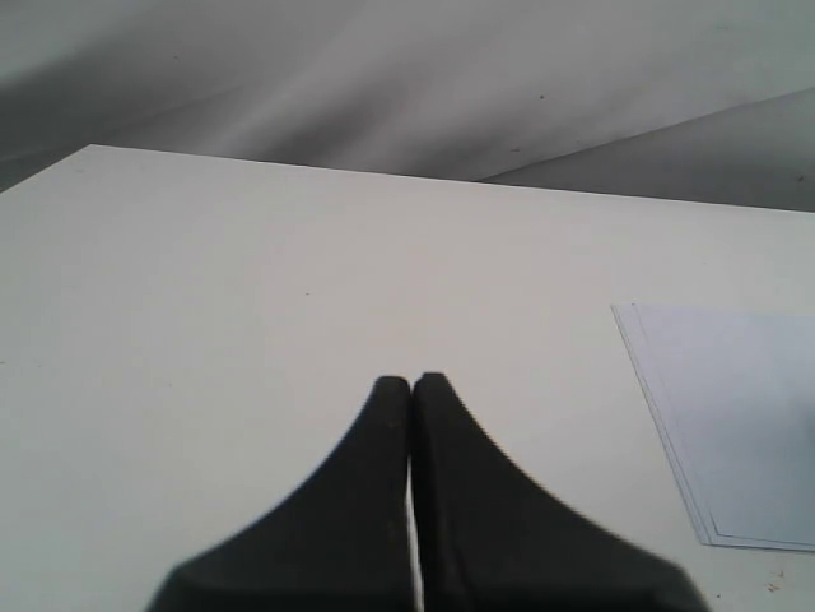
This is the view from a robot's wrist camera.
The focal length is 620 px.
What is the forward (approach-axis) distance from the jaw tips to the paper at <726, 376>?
That'd be 0.273 m.
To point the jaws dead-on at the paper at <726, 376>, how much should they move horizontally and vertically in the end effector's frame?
The gripper should go 0.214 m to the right and 0.139 m down.
